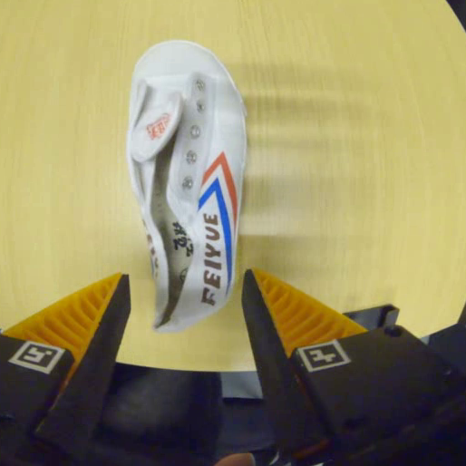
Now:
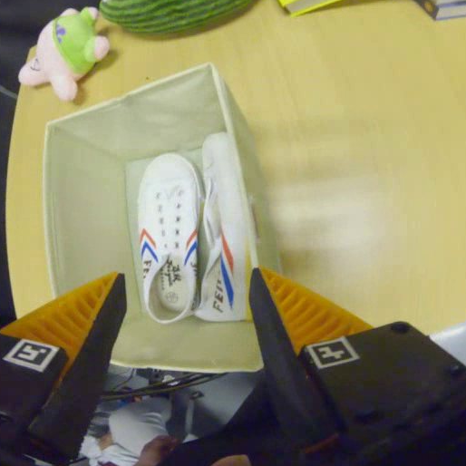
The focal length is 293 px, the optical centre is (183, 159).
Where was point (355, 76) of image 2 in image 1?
[363, 35]
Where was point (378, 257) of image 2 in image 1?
[368, 211]
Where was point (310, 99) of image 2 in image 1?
[317, 42]
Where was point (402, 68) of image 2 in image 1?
[406, 42]
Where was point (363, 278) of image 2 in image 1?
[351, 232]
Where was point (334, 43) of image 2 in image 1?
[347, 2]
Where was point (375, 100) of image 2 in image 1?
[379, 60]
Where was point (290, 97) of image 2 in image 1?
[297, 36]
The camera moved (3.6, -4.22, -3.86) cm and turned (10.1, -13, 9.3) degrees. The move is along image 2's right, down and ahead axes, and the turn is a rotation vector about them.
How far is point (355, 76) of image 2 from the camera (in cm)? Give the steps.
Match in image 1: (363, 35)
Lens distortion: too large to triangulate
Depth ≈ 24.8 cm
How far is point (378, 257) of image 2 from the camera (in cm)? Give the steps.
Match in image 1: (368, 211)
Lens distortion: too large to triangulate
Depth ≈ 18.9 cm
